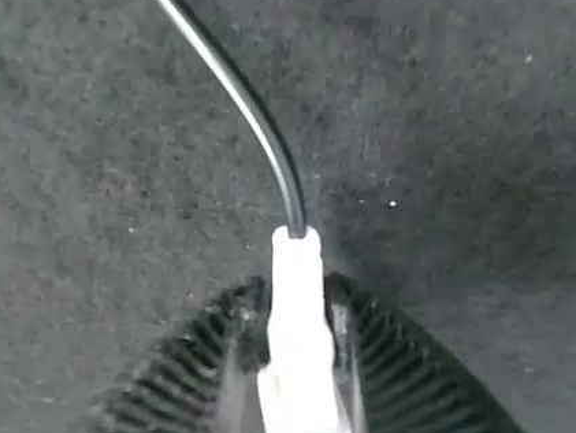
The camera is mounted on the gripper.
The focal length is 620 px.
the white two-prong plug at <301, 374> distance from viewpoint - 0.119 m.
estimated depth of the spot at pixel <259, 15> - 0.115 m.
the spot at pixel <524, 62> z distance from camera - 0.113 m.
the spot at pixel <326, 296> depth value - 0.126 m.
camera depth of the spot at pixel <437, 95> - 0.118 m.
